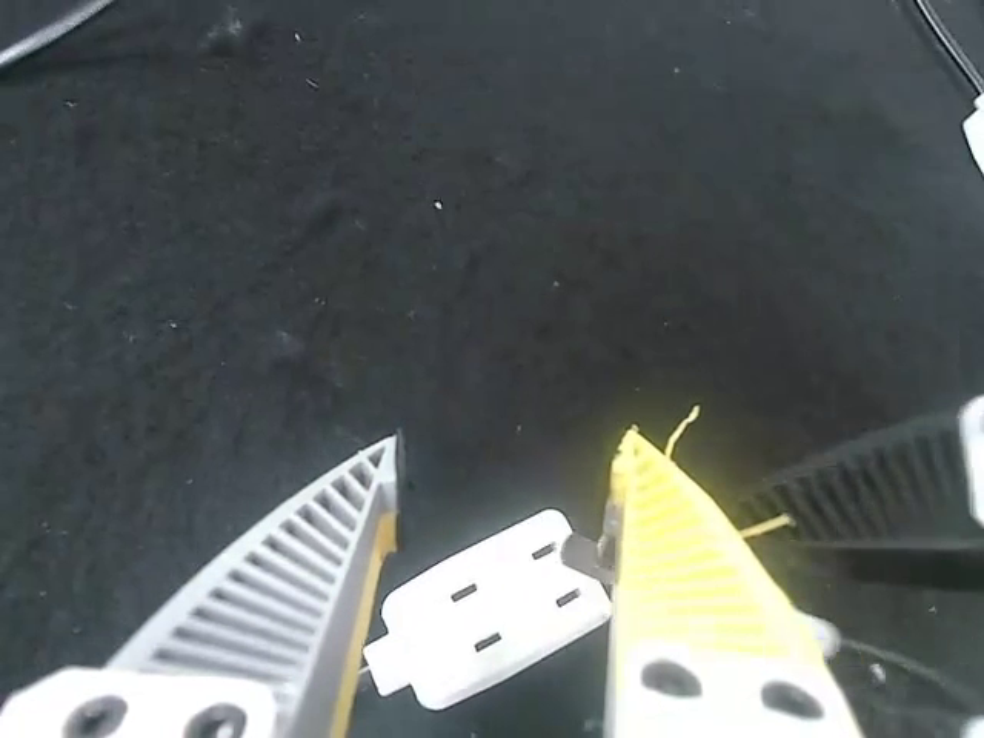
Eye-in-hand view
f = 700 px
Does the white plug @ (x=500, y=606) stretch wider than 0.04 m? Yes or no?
No.
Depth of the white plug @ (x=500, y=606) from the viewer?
16.5 cm.
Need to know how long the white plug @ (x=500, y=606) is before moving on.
5.3 cm.
